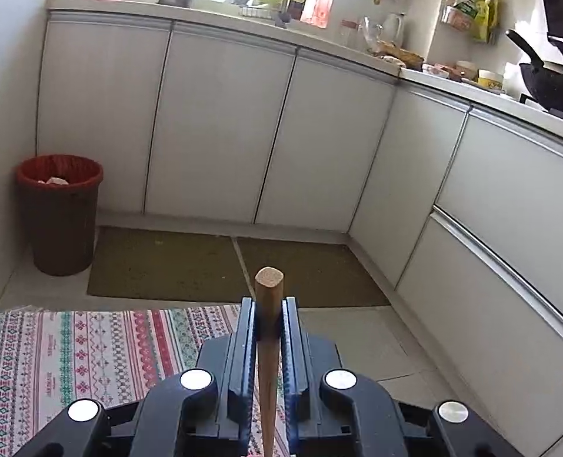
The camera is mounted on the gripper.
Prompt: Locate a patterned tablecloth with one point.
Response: [47, 366]

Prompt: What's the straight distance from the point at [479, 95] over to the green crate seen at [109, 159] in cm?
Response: I'd need a view that shows the green crate, and this one doesn't.

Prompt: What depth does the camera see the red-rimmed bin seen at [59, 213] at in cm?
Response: 79.9 cm

